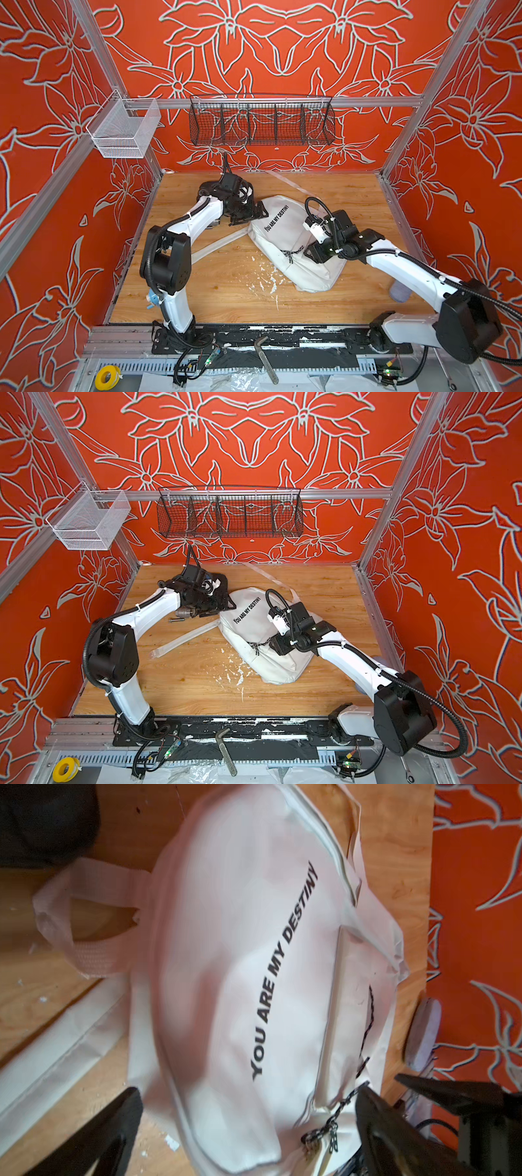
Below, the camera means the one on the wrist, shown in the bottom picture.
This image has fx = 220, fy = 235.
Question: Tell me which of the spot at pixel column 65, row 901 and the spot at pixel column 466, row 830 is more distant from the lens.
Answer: spot at pixel column 466, row 830

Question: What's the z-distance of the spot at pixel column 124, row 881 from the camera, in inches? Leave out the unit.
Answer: 6.1

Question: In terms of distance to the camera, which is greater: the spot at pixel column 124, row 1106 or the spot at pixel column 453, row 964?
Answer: spot at pixel column 453, row 964

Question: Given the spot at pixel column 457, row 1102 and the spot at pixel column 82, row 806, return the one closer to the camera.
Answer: spot at pixel column 82, row 806

